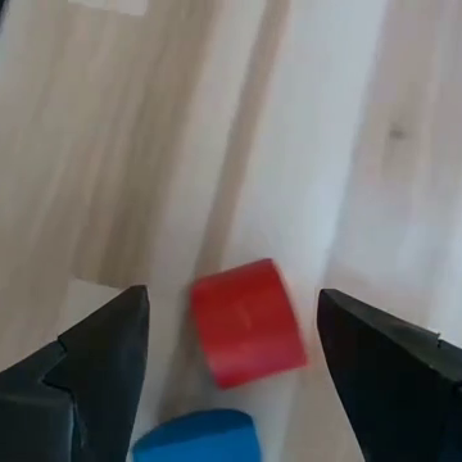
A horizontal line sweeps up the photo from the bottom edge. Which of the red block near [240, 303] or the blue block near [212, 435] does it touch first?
The blue block.

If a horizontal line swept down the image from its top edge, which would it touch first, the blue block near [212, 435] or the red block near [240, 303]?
The red block.

